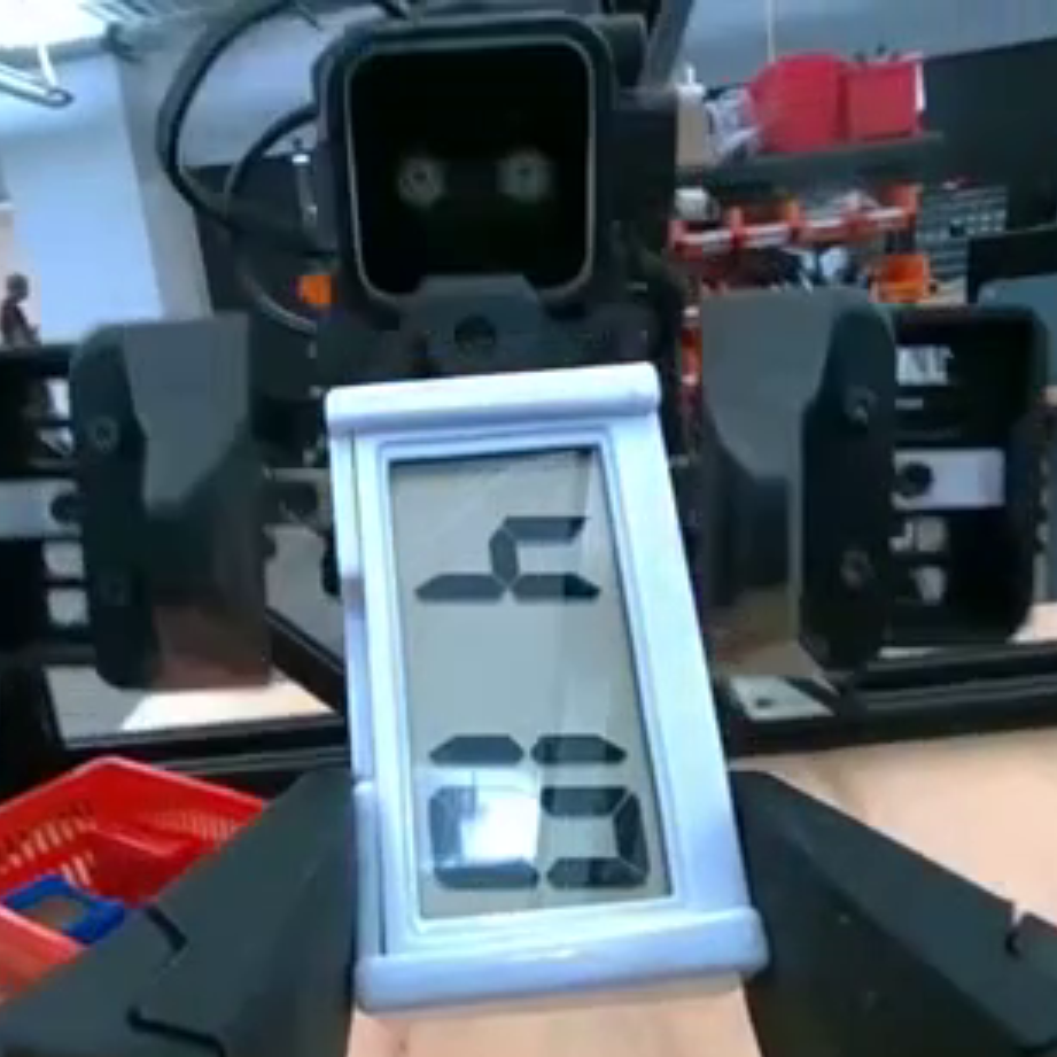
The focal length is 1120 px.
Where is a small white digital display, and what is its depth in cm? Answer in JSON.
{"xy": [538, 814], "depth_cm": 10.6}
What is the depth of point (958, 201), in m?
3.931
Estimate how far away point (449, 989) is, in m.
0.098
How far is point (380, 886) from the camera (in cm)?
10.3
